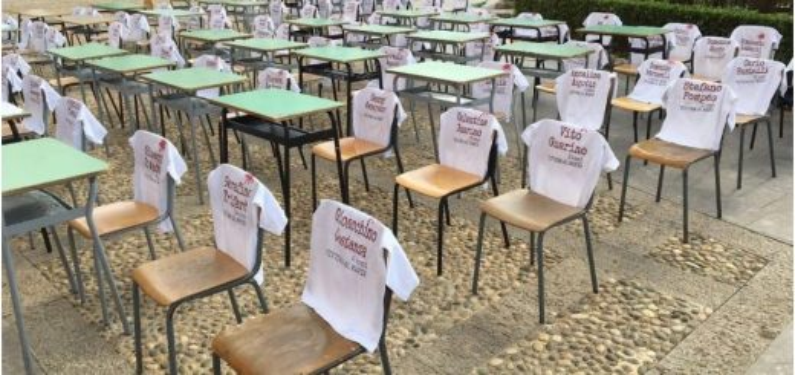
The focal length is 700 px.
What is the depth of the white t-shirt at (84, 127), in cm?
403.5
